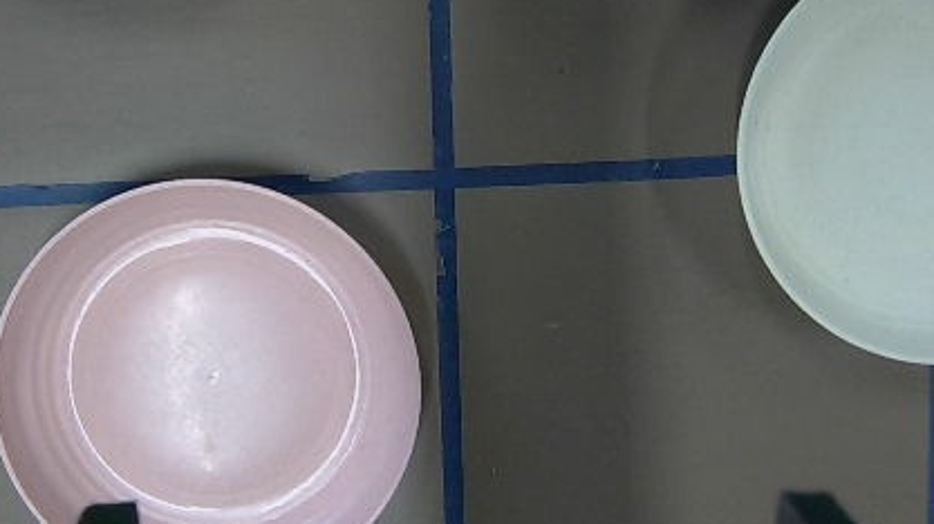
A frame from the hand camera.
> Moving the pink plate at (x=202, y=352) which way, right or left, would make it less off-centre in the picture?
right
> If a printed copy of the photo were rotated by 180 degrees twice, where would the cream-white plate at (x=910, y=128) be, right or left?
right
